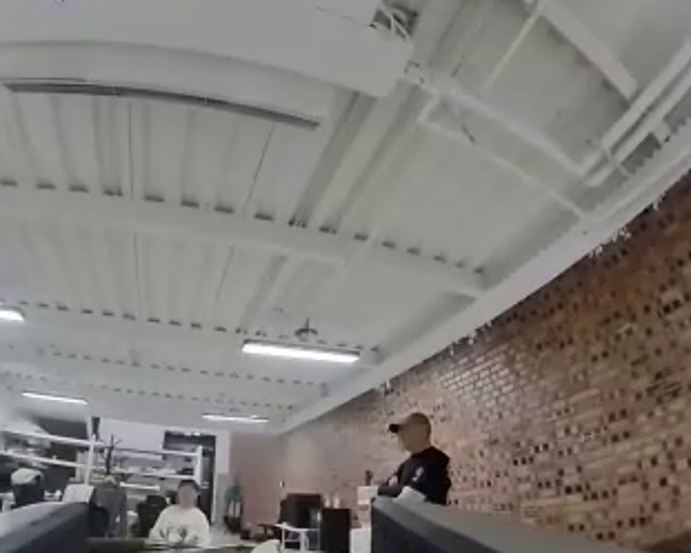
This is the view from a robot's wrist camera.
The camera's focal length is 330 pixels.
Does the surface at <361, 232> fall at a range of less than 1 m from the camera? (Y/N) N.
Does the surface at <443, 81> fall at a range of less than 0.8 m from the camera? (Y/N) N.
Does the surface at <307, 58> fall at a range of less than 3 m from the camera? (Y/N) Y.
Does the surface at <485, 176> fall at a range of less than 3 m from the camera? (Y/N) Y.
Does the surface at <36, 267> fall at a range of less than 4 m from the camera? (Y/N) Y.
